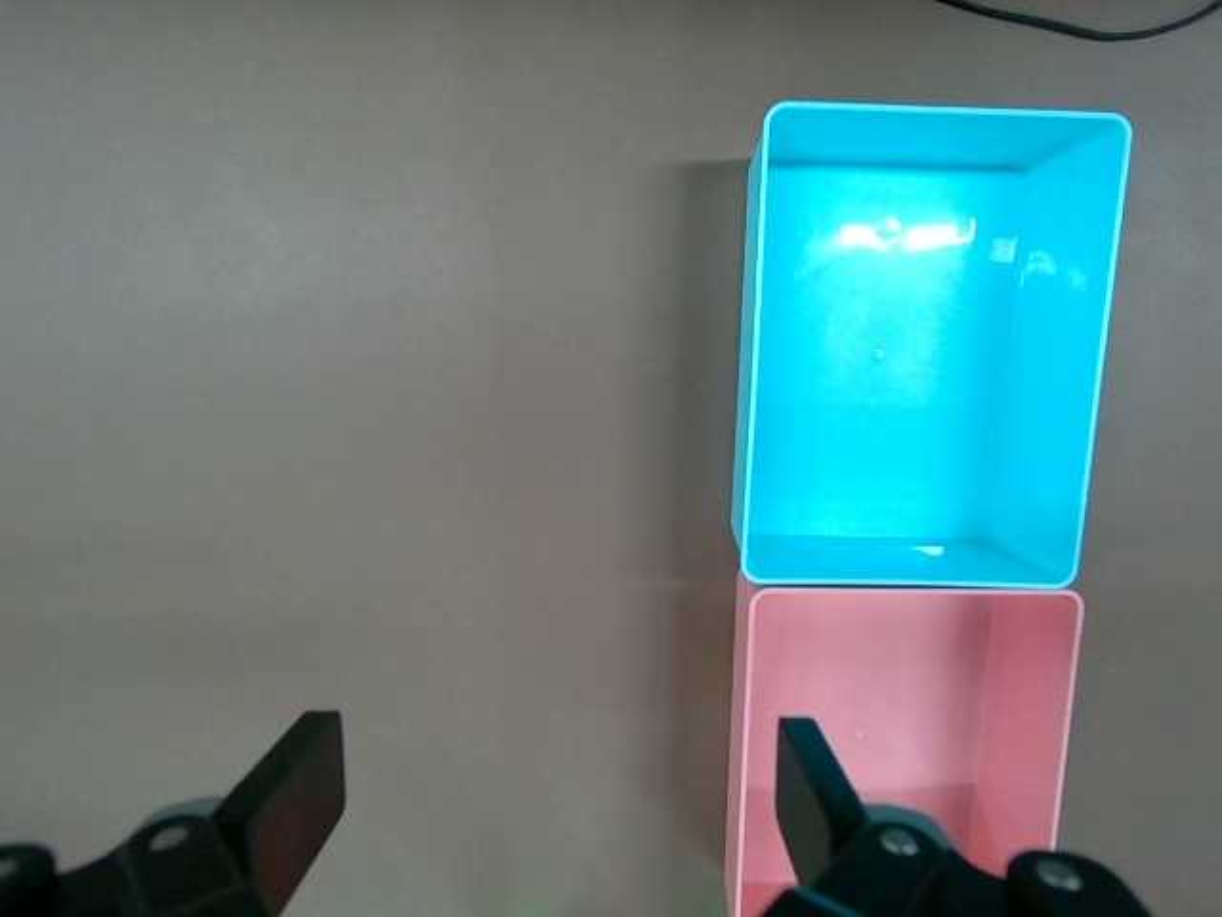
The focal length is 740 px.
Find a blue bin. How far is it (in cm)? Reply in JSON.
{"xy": [930, 247], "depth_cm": 58.1}
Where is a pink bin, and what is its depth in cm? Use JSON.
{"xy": [936, 688], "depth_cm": 63.2}
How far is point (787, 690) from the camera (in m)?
0.631
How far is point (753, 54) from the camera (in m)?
0.558
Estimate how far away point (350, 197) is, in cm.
56.9
